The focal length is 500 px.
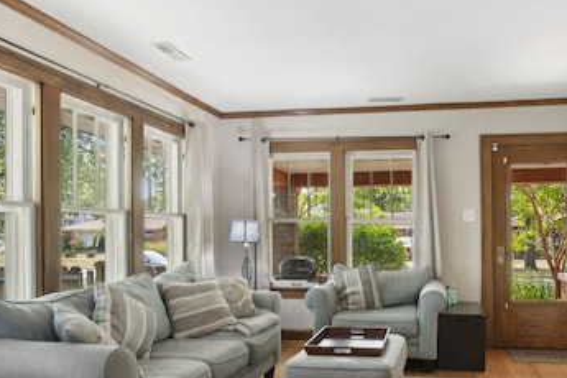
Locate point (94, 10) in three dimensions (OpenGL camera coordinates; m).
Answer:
(-1.10, 1.06, -3.30)

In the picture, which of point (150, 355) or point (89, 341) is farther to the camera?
point (150, 355)

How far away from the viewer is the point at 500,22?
10.0ft

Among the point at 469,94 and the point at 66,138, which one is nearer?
the point at 66,138

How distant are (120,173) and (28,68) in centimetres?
115

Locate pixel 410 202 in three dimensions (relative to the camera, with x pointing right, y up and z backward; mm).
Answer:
(1371, -153, -5202)

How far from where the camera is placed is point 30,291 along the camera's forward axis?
334cm

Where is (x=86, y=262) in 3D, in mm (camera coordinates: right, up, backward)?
(-1425, -557, -3919)

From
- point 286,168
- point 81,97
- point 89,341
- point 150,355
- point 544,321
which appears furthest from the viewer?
point 286,168

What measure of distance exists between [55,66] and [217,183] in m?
2.47

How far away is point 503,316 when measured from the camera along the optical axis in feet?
15.7

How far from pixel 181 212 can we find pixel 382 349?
292 centimetres

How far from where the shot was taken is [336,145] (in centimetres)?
543

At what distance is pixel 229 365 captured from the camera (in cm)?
308

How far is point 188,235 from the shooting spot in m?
5.11

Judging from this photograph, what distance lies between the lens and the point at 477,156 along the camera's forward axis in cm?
497

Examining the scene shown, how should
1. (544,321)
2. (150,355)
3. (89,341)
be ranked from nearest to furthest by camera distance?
(89,341), (150,355), (544,321)

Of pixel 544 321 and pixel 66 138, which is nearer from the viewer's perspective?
pixel 66 138

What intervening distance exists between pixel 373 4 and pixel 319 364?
6.83 ft

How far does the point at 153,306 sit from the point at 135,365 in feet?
3.91

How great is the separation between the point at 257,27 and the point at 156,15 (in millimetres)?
607

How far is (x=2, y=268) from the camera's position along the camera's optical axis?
326 cm

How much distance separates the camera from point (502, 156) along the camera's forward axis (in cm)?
491
